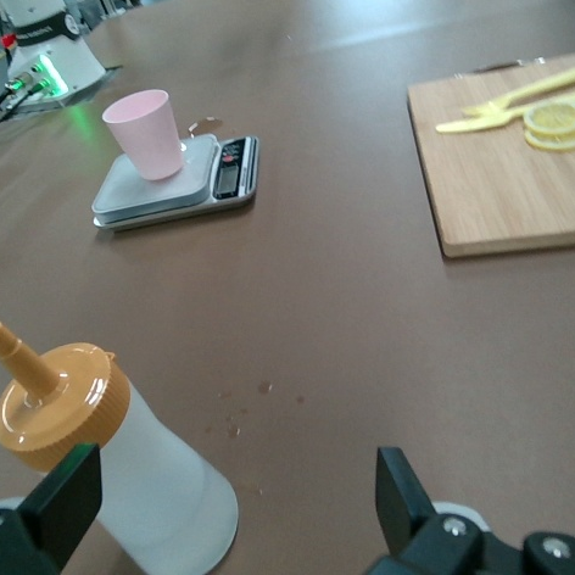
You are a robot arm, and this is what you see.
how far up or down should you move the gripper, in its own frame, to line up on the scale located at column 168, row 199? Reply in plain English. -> The up/down offset of the scale located at column 168, row 199 from the tool axis, in the end effector's frame, is 11.3 centimeters up.
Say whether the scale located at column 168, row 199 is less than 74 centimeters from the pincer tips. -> Yes
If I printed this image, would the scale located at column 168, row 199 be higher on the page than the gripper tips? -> Yes.
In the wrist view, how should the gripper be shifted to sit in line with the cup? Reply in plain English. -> Relative to where the gripper currently aims, the cup lies 12.4 centimeters left and 18.3 centimeters up.
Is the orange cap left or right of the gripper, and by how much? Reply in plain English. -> Taken left-right from the claw, the orange cap is located 7.8 centimeters left.
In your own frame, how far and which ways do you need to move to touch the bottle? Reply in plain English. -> In gripper coordinates, the offset from the fingertips to the bottle is 4.5 centimeters left, 4.1 centimeters down and 5.9 centimeters forward.
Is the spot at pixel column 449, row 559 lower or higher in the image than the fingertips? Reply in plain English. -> In the image, the spot at pixel column 449, row 559 appears lower than the fingertips.
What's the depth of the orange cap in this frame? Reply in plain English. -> Looking through the camera, the orange cap is about 19.0 centimeters away.
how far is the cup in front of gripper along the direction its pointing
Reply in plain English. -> Along where the gripper points, the separation between its tips and the cup is 37.4 centimeters.
